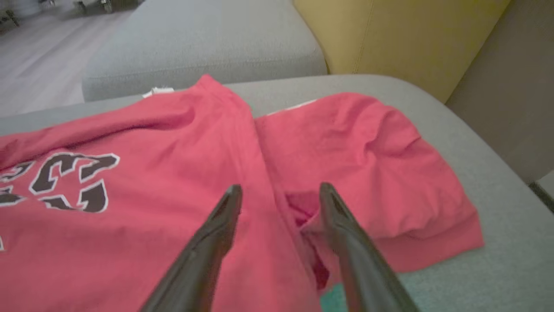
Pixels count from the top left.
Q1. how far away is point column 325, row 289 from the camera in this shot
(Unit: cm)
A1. Roughly 12.2 cm

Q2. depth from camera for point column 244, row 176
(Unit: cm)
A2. Roughly 14.5 cm

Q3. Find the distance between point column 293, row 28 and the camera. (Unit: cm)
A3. Roughly 52.4 cm

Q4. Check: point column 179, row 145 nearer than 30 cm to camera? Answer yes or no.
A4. Yes

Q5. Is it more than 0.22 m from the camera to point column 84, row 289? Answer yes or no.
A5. No

